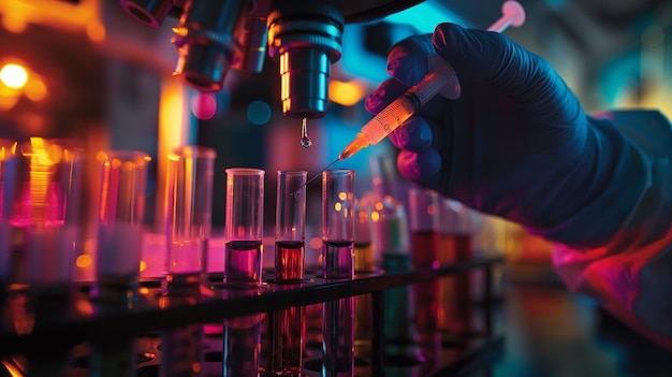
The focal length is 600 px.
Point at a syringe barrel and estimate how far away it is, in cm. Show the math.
Position in the image: (391, 117)
Edges: (366, 138), (417, 97)
Size in pixels = sqrt((417 - 366)^2 + (138 - 97)^2) = 65 px
Actual size: about 3.4 cm
Distance from the camera = focal length * actual size / size in pixels = 600 * 3.4 / 65 = 31.4 cm
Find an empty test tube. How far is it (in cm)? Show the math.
Position in the image: (120, 223)
Edges: (115, 302), (125, 150)
Size in pixels = sqrt((125 - 115)^2 + (302 - 150)^2) = 152 px
Actual size: about 6.4 cm
Distance from the camera = focal length * actual size / size in pixels = 600 * 6.4 / 152 = 25.3 cm
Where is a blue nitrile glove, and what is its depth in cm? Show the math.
Position in the image: (512, 140)
Edges: (388, 58), (628, 213)
Size in pixels = sqrt((628 - 388)^2 + (213 - 58)^2) = 286 px
Actual size: about 18.0 cm
Distance from the camera = focal length * actual size / size in pixels = 600 * 18.0 / 286 = 37.8 cm
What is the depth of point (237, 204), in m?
0.297
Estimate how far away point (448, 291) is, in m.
0.474
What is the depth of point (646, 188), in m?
0.391
